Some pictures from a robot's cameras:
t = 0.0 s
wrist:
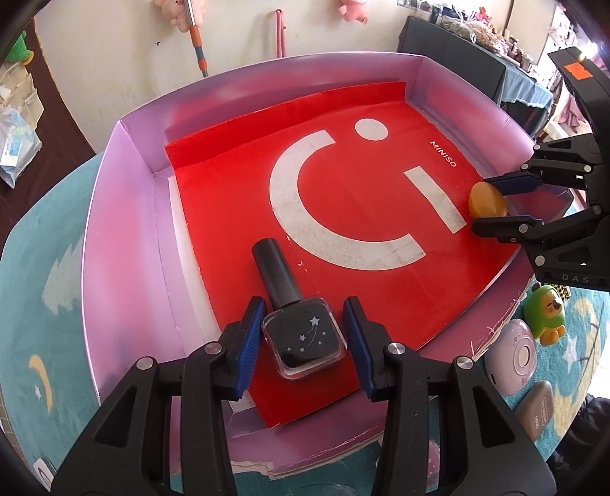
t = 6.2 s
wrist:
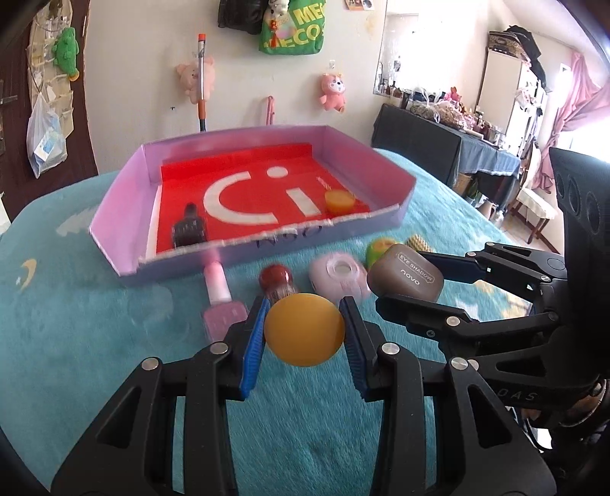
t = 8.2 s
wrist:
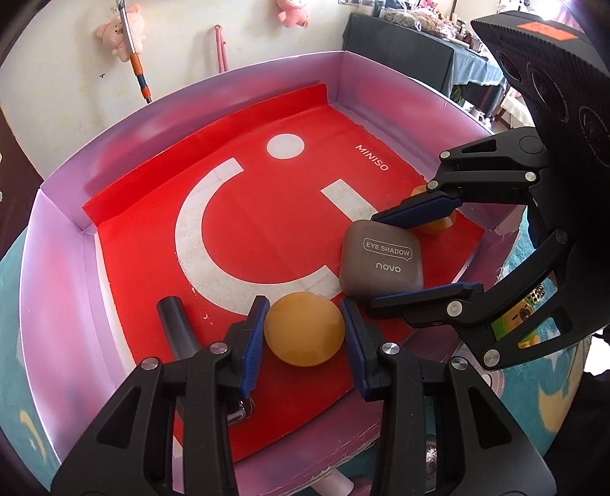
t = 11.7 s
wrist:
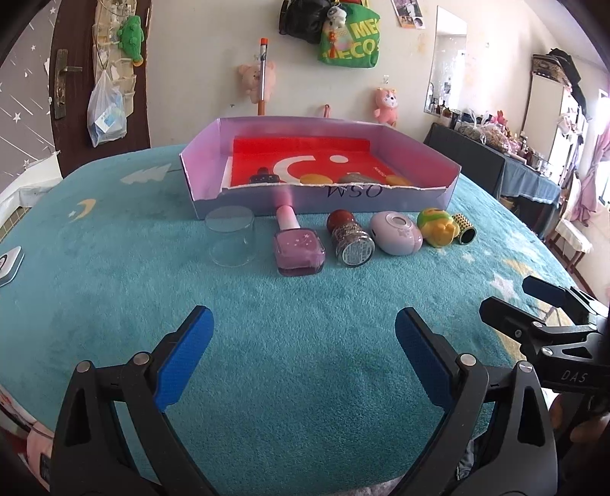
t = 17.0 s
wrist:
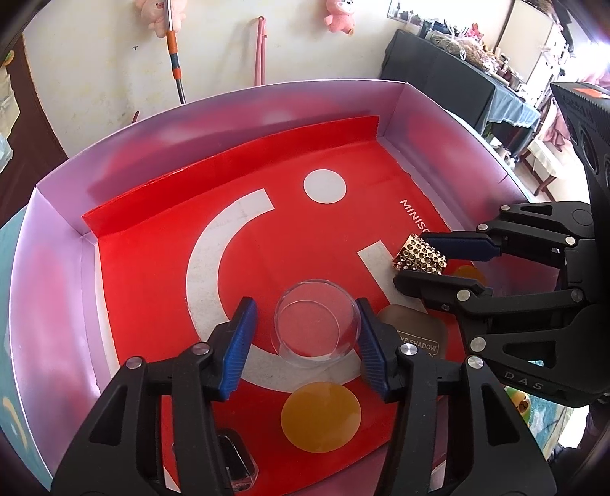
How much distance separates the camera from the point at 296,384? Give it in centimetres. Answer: 10.7 cm from the camera.
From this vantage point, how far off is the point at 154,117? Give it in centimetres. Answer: Around 10.4 cm.
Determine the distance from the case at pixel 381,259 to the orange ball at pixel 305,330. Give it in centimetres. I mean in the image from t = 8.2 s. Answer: Just about 5.5 cm.
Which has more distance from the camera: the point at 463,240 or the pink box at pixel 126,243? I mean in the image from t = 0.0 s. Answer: My answer is the point at 463,240.
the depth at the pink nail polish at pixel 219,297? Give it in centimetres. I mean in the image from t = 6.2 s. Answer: The camera is 15.8 cm from the pink nail polish at pixel 219,297.
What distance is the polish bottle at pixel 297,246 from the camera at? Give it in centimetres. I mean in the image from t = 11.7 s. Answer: Approximately 16.9 cm.
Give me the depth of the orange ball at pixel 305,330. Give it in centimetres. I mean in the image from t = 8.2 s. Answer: About 10.0 cm from the camera.
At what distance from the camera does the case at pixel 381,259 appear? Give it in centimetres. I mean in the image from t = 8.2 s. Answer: About 12.1 cm.
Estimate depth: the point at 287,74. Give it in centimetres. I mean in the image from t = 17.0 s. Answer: It's roughly 94.3 cm from the lens.
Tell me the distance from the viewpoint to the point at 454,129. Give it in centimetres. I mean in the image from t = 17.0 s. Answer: 14.3 cm, roughly.
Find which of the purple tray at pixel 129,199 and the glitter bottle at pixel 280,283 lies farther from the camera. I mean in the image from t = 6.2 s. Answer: The purple tray is further.
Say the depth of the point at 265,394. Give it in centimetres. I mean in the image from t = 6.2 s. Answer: Around 12.5 cm.
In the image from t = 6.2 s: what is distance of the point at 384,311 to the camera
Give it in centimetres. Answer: Roughly 11.0 cm from the viewpoint.
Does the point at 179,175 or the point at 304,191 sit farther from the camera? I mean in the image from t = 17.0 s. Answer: I think the point at 304,191.
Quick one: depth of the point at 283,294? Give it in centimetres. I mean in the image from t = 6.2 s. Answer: 15.7 cm, roughly.
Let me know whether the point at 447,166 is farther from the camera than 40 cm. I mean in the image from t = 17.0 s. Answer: No.
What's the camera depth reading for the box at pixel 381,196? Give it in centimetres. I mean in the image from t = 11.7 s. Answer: Approximately 23.1 cm.
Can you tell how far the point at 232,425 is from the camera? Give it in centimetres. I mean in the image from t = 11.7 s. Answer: That's 8.5 cm.
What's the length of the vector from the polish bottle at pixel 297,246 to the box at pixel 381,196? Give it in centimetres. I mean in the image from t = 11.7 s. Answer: approx 11.7 cm
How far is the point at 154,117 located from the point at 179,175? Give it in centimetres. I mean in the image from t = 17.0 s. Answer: approx 4.3 cm
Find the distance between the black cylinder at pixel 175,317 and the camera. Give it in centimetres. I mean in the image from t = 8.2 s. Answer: I'd say 10.7 cm.
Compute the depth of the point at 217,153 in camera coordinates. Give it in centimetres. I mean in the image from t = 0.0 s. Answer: Approximately 17.7 cm.
